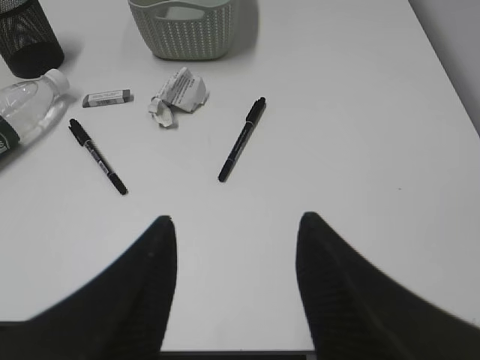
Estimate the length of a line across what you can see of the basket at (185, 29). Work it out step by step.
Actual span ~ 12.9 cm
Edges: (139, 29), (234, 29)
Span in pixels = 234 - 139 = 95 px
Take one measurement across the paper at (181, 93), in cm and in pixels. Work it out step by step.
Actual span ~ 8.1 cm
Edges: (152, 118), (201, 78)
Span in pixels = sqrt((201 - 152)**2 + (118 - 78)**2) = 63 px
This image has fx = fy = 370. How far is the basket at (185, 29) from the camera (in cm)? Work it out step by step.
Depth = focal length * actual span / span in pixels = 370 * 12.9 / 95 = 50.2 cm
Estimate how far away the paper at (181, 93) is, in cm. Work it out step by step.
Depth = focal length * actual span / span in pixels = 370 * 8.1 / 63 = 47.6 cm
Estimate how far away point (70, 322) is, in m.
0.066
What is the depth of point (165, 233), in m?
0.104
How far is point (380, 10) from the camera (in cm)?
60.2
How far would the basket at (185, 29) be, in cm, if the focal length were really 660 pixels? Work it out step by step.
Depth = focal length * actual span / span in pixels = 660 * 12.9 / 95 = 89.6 cm
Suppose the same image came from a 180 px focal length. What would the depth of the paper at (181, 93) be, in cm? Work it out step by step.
Depth = focal length * actual span / span in pixels = 180 * 8.1 / 63 = 23.1 cm
